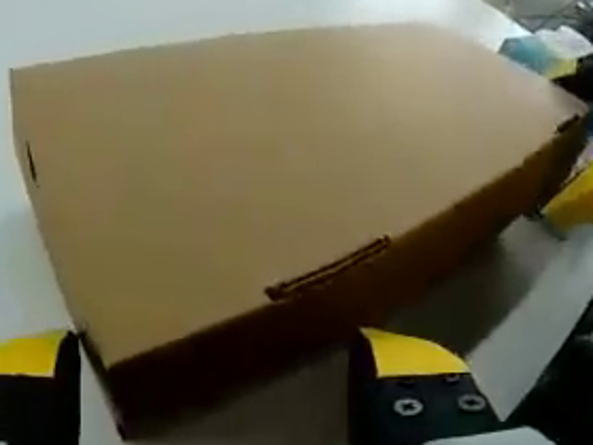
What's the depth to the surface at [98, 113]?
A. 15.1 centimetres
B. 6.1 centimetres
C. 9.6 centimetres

A

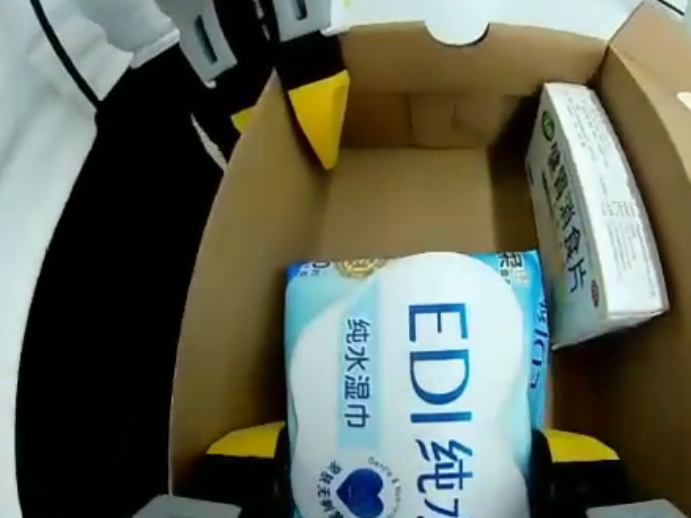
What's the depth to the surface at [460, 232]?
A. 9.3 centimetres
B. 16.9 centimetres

B

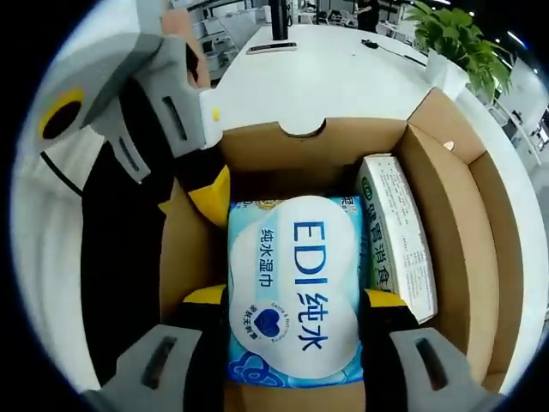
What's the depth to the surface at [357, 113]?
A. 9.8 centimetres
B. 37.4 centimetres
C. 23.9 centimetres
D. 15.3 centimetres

C

